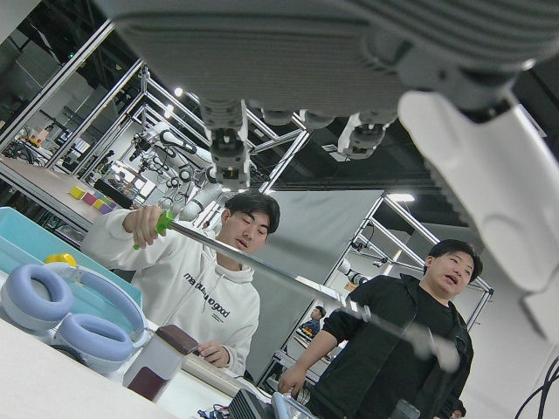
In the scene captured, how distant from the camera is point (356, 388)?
1497 millimetres

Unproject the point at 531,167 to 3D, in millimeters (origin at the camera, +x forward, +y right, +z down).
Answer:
(84, 52, -8)

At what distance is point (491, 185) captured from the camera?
88 millimetres

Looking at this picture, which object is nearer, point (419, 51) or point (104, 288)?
point (419, 51)

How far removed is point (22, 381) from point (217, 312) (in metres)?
0.976

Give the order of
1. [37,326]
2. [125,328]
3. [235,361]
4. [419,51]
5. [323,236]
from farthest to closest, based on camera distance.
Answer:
[323,236]
[235,361]
[125,328]
[37,326]
[419,51]

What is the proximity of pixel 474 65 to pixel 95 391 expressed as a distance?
419 millimetres

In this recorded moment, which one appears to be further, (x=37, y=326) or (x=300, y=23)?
(x=37, y=326)

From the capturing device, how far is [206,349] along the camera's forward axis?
1.139 meters

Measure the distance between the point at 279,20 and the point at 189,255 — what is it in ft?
4.174

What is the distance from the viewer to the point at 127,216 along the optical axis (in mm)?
1013

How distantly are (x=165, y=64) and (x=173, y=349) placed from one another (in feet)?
1.872

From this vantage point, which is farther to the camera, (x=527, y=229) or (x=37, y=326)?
(x=37, y=326)

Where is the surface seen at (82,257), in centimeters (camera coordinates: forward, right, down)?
(84.9, -41.7, 10.5)

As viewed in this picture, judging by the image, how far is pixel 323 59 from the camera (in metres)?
0.088

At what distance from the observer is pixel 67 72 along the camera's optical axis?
2.012 m

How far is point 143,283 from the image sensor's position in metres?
1.251

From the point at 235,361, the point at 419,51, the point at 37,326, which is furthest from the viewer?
the point at 235,361

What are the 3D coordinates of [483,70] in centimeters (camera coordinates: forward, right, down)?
(7.4, 3.7, -2.5)

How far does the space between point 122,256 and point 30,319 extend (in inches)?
24.19

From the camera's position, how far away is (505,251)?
95 millimetres

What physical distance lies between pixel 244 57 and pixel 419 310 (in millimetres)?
1681

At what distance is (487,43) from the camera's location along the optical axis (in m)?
0.069
